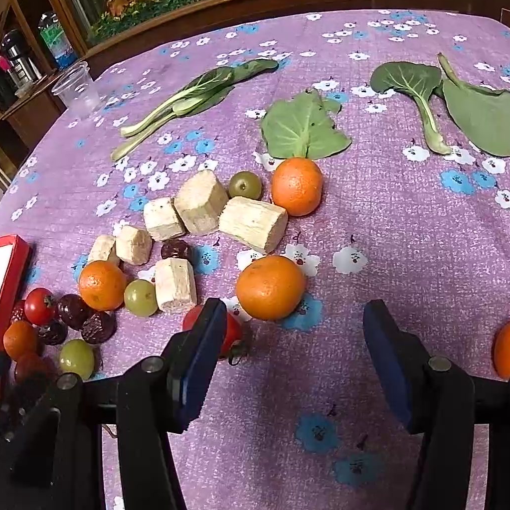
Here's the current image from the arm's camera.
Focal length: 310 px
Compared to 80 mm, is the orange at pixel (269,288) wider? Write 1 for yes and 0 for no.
0
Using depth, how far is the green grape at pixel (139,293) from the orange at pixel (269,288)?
Looks like 85 mm.
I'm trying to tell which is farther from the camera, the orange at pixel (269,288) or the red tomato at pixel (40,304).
the red tomato
